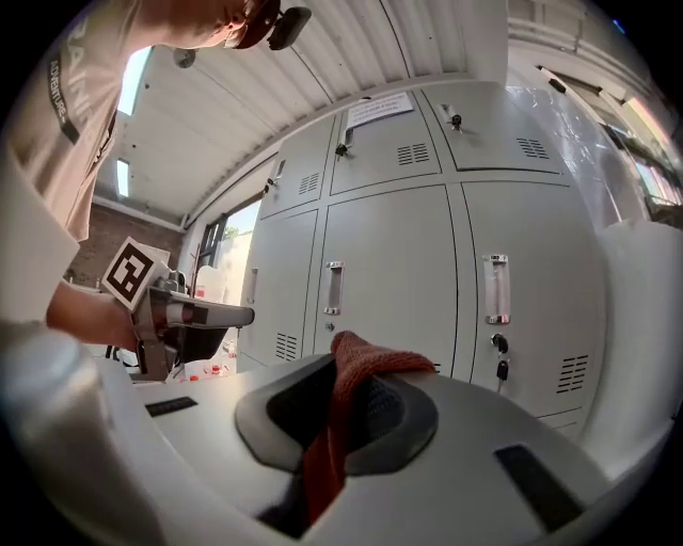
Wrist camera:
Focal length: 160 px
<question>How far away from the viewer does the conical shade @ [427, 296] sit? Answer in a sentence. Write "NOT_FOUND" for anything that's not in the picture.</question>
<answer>NOT_FOUND</answer>
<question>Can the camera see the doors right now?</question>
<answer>yep</answer>
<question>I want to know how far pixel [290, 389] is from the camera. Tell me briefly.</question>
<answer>Roughly 63 mm.</answer>
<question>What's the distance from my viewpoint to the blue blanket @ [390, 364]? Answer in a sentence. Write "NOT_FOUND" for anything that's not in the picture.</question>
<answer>NOT_FOUND</answer>
